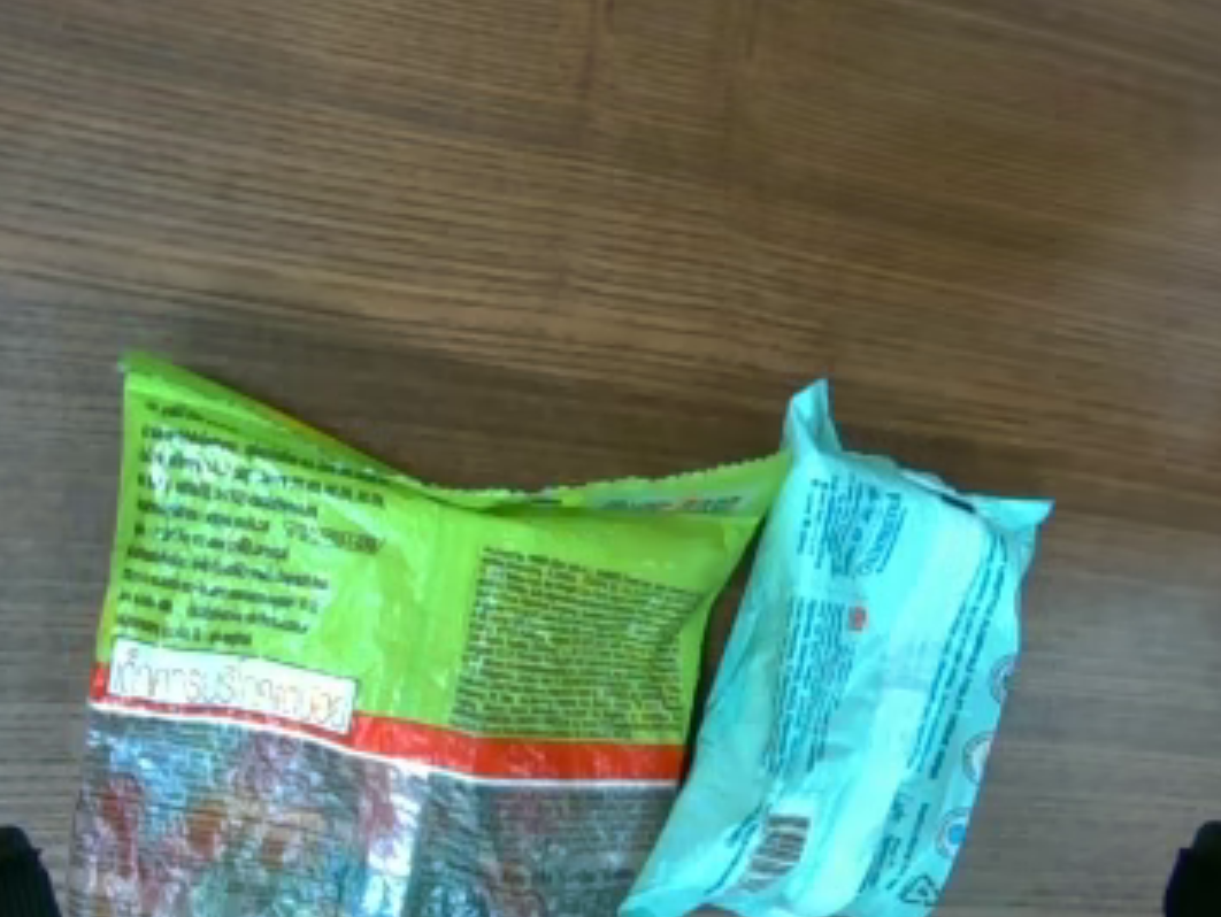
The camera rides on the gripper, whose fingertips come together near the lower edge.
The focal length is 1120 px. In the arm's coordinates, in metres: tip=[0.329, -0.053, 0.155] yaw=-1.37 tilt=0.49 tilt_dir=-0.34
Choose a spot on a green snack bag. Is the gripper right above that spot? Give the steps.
Green snack bag: at (394, 660)
Going straight down, the gripper lands at: (432, 632)
Gap right in the picture ≈ -0.007 m
Gap up in the picture ≈ -0.006 m
Picture right, in the arm's axes = (cos(yaw), sin(yaw)) = (cos(-1.37), sin(-1.37)) = (0.199, -0.980)
Picture up, in the arm's axes = (-sin(yaw), cos(yaw)) = (0.980, 0.199)
Move = gap right × picture right + gap up × picture up = -0.007 × (0.199, -0.980) + (-0.006) × (0.980, 0.199) = (-0.007, 0.006) m
Target = tip + move = (0.329, -0.053) + (-0.007, 0.006) = (0.322, -0.047) m
Length of the move = √((-0.007)² + 0.006²) = 0.009 m
Lined up (within 0.02 m)? 0.009 < 0.02, so yes
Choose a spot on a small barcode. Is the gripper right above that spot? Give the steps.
Small barcode: at (788, 829)
Going straight down, the gripper lands at: (432, 632)
Gap right in the picture ≈ 0.077 m
Gap up in the picture ≈ -0.045 m
Picture right, in the arm's axes = (cos(yaw), sin(yaw)) = (cos(-1.37), sin(-1.37)) = (0.199, -0.980)
Picture up, in the arm's axes = (-sin(yaw), cos(yaw)) = (0.980, 0.199)
Move = gap right × picture right + gap up × picture up = 0.077 × (0.199, -0.980) + (-0.045) × (0.980, 0.199) = (-0.029, -0.084) m
Target = tip + move = (0.329, -0.053) + (-0.029, -0.084) = (0.300, -0.137) m
Length of the move = √((-0.029)² + (-0.084)²) = 0.089 m
Lined up (within 0.02 m)? 0.089 ≥ 0.02, so no
